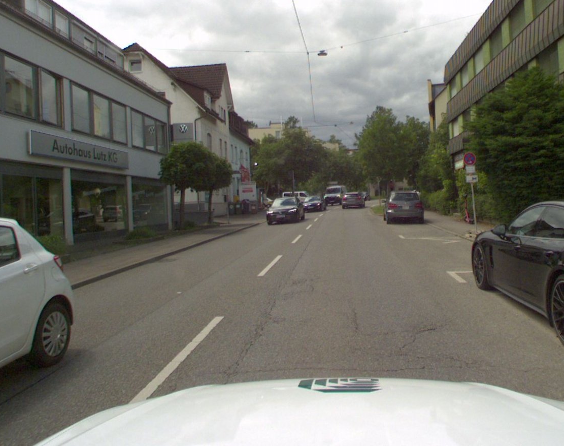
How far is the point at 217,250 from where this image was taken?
14922 mm

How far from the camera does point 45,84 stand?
18750mm

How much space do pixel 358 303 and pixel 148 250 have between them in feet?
32.0

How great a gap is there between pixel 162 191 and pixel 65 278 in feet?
80.6

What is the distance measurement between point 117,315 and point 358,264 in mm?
4838

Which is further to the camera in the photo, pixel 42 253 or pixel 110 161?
pixel 110 161

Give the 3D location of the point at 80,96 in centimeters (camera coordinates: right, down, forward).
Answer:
(-781, -496, 2007)

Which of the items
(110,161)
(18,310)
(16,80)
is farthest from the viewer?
(110,161)

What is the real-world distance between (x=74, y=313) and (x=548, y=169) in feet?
43.8

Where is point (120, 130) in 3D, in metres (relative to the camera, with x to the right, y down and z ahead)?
(-7.52, -4.36, 24.05)

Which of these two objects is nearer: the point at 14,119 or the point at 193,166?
the point at 14,119

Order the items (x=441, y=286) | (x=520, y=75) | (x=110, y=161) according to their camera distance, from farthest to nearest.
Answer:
(x=110, y=161) → (x=520, y=75) → (x=441, y=286)

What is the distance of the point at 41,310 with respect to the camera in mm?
4915

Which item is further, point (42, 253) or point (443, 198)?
point (443, 198)

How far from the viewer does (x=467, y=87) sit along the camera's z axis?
30.3 m

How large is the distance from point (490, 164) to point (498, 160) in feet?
2.15

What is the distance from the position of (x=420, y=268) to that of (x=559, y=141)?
797cm

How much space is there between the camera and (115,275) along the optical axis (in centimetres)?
1093

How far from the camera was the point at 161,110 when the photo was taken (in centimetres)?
2844

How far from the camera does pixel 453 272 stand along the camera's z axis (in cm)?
871

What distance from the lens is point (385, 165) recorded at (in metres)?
33.3

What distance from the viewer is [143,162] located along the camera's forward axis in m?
25.7

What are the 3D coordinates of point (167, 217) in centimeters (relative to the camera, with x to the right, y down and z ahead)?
(-648, -36, 2951)
